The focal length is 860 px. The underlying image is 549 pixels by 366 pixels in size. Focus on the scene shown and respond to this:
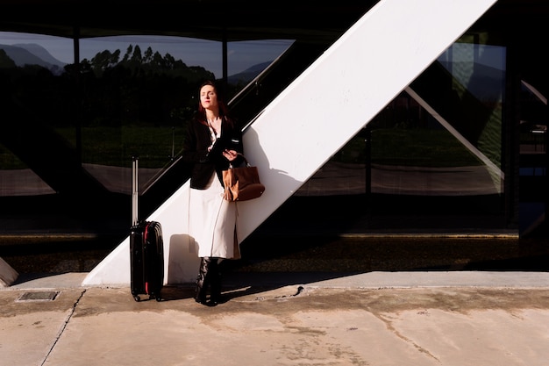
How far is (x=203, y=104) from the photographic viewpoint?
6738 mm

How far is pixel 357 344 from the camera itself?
5500mm

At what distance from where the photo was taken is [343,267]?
28.6ft

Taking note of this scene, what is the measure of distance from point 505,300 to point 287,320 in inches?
71.1

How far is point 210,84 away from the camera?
6.71 meters

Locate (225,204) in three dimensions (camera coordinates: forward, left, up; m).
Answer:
(6.72, 0.38, -0.16)

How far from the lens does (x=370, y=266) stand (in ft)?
28.9

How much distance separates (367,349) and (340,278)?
2066mm

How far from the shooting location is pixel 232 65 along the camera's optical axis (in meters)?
10.2

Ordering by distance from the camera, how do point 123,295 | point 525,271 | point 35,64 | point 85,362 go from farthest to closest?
point 35,64, point 525,271, point 123,295, point 85,362

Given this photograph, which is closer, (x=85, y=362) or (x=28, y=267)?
(x=85, y=362)

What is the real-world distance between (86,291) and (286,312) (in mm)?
1720

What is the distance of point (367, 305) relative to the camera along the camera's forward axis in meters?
6.55

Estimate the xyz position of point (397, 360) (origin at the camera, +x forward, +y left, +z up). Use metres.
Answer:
(5.17, -0.74, -1.07)

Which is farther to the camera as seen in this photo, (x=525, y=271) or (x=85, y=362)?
(x=525, y=271)

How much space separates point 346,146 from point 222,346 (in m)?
5.33

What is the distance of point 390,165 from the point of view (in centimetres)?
1055

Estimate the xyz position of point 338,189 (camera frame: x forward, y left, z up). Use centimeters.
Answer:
(1053, -79, -8)

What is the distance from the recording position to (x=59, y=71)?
33.3ft

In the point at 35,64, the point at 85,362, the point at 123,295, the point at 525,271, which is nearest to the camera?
the point at 85,362

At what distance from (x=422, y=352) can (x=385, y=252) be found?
14.4ft

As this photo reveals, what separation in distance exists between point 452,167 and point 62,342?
6282 mm
